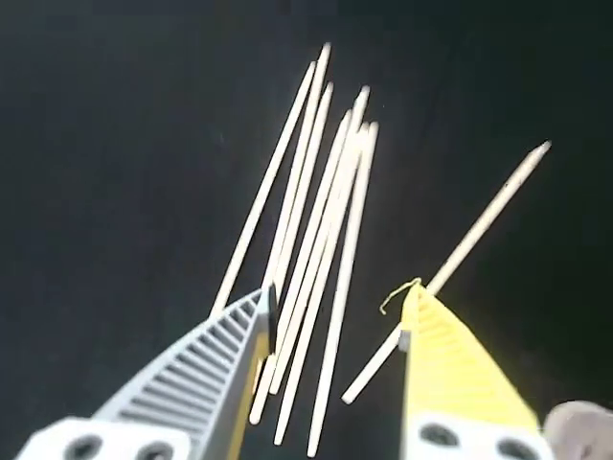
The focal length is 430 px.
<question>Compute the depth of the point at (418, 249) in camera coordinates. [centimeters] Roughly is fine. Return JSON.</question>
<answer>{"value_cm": 25}</answer>
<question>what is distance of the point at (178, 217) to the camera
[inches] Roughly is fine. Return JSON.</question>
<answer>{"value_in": 10}</answer>
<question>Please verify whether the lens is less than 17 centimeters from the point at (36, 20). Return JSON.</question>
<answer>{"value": false}</answer>
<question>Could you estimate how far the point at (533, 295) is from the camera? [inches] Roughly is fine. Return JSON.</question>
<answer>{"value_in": 9}</answer>
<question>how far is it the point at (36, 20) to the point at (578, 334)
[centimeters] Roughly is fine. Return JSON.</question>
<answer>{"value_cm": 39}</answer>
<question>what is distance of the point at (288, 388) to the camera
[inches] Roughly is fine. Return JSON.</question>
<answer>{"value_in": 9}</answer>
